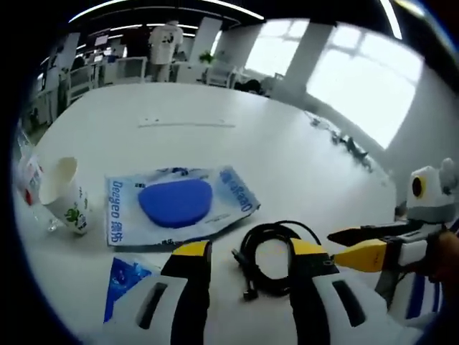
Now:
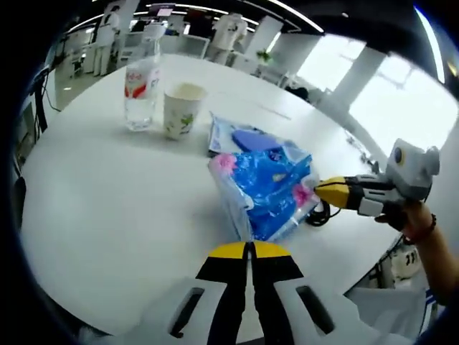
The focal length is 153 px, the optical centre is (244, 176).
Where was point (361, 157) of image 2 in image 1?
[332, 137]
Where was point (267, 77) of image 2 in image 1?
[214, 78]
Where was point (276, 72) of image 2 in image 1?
[222, 71]
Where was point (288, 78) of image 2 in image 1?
[236, 74]
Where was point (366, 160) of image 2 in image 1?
[338, 139]
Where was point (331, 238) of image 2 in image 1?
hidden
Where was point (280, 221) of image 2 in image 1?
out of view
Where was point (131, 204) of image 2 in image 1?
out of view
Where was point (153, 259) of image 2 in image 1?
out of view
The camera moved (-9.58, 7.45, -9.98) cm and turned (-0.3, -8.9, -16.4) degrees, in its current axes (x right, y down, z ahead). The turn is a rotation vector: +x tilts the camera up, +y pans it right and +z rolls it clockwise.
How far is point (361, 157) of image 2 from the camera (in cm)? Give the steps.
Same point in image 1: (332, 137)
Lens distortion: too large to triangulate
Estimated depth ≈ 86.7 cm
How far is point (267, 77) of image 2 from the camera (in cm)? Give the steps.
Same point in image 1: (214, 78)
Lens distortion: too large to triangulate
Estimated depth ≈ 274.0 cm
